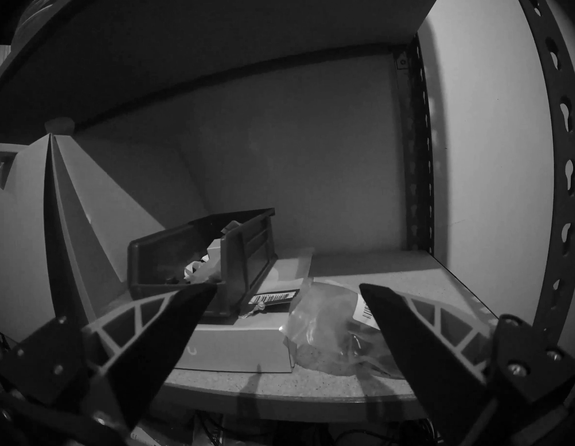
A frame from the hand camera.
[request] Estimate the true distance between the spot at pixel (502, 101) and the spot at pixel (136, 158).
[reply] 64 cm.
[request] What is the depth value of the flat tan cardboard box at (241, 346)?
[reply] 20 cm.
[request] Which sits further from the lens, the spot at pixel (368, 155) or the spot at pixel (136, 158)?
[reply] The spot at pixel (368, 155).
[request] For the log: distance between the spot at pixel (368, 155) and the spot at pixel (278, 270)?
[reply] 27 cm.
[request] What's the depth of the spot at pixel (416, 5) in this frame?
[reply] 24 cm.
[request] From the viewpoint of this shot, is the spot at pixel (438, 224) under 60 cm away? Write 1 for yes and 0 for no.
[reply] 1
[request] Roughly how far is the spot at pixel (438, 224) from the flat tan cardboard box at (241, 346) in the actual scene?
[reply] 42 cm.
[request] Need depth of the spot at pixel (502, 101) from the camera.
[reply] 36 cm.
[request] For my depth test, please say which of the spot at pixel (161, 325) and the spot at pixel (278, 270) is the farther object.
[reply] The spot at pixel (278, 270).
